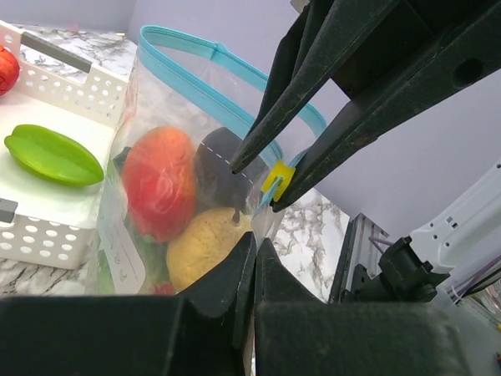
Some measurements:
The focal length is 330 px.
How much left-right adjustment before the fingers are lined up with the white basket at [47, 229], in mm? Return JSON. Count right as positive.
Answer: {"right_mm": -169}
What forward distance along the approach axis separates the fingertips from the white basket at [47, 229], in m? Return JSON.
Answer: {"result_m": 0.068}
